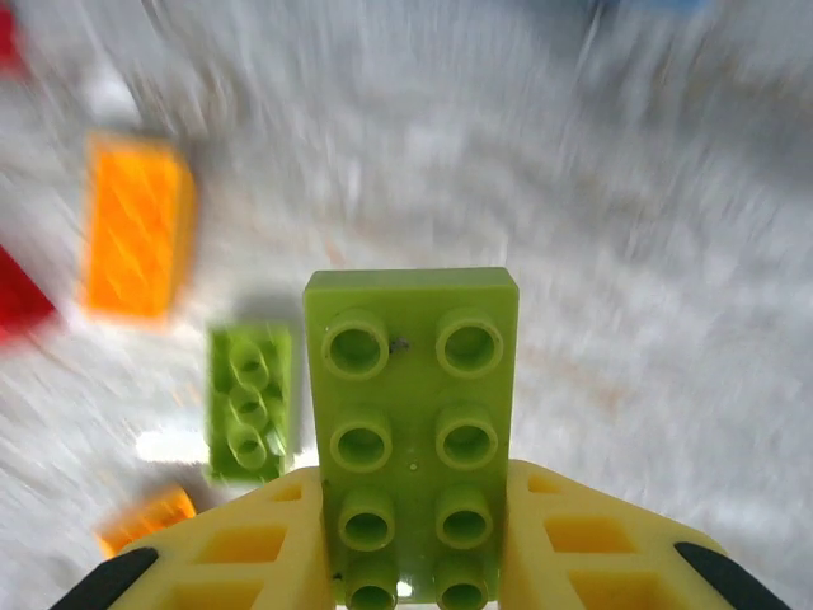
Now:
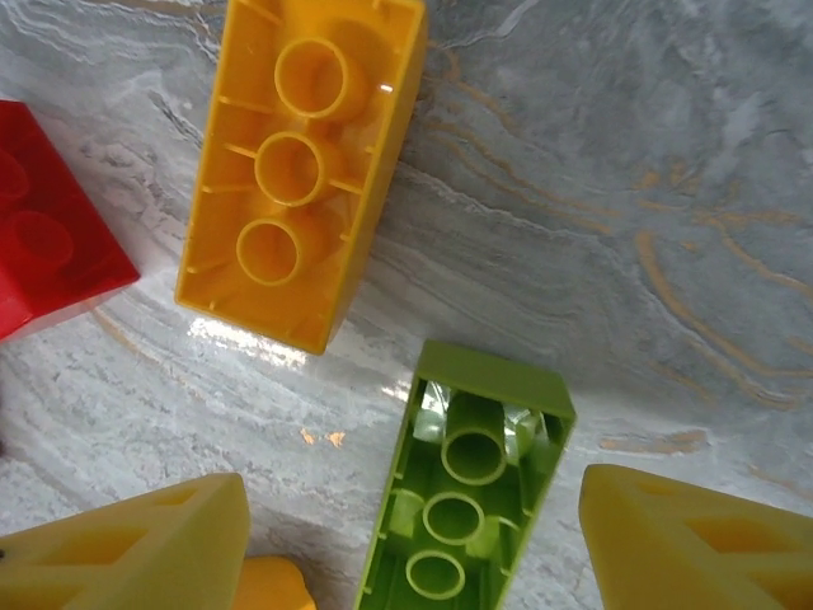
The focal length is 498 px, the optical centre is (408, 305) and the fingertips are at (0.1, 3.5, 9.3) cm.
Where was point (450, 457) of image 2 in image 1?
[240, 374]
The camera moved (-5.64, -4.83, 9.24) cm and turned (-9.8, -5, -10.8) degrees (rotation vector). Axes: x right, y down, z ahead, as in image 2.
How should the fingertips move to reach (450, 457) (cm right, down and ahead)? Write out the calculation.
Match in image 1: (240, 374)
Lens distortion: small
Without the rotation = (240, 374) rotated by (9.8, 5, 10.8) degrees = (286, 260)
Parallax in y = 260 − 457 = -197 px
Pixels from centre = 260 − 305 = -45 px
Depth = (focal length × move down − pixels from centre × move ahead) / parallax = (498 × (-4.83) − (-45) × 9.24) / (-197) = (-2405.34 − (-415.8)) / (-197) = -1989.54 / (-197) = 10.1 cm
Right of the camera = (x − centre x) × depth / focal length = (450 − 408) × 10.1 / 498 = 0.9 cm
Down from the camera = (y − centre y) × depth / focal length = (457 − 305) × 10.1 / 498 = 3.1 cm
Offset = (right, down, depth) − fingertips = (0.9, 3.1, 10.1) − (0.1, 3.5, 9.3) = (0.8, -0.4, 0.8) cm
Between the fingers? maybe
